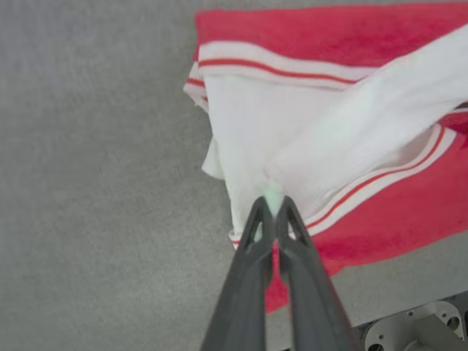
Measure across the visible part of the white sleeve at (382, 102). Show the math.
Physical size ≈ 5.3 cm
Edges: (367, 76), (406, 144)
Apparent size = √((406 − 367)² + (144 − 76)²) = 78 px
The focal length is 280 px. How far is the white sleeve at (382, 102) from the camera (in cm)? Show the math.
Depth = focal length × physical size ÷ apparent size = 280 × 5.3 ÷ 78 = 19.0 cm
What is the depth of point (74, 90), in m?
0.193
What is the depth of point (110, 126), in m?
0.194
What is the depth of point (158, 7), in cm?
18.7
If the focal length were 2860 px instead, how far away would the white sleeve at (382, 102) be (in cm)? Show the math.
Depth = focal length × physical size ÷ apparent size = 2860 × 5.3 ÷ 78 = 194.3 cm
